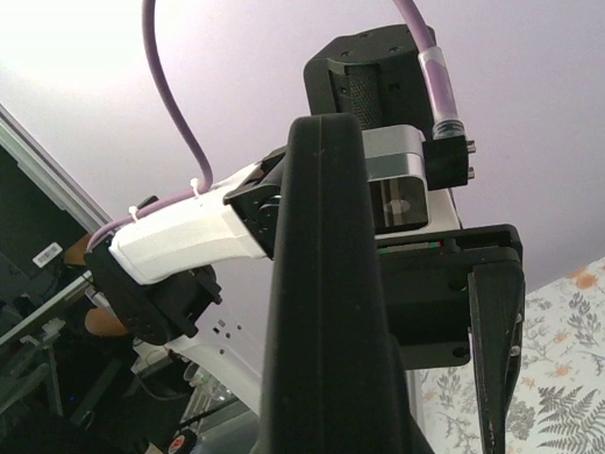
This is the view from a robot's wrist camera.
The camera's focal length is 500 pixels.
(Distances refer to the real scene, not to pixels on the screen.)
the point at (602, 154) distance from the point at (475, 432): 433 millimetres
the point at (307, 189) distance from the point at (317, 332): 28 millimetres
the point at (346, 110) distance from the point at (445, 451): 520 millimetres
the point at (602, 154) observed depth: 695 millimetres
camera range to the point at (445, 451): 618 millimetres
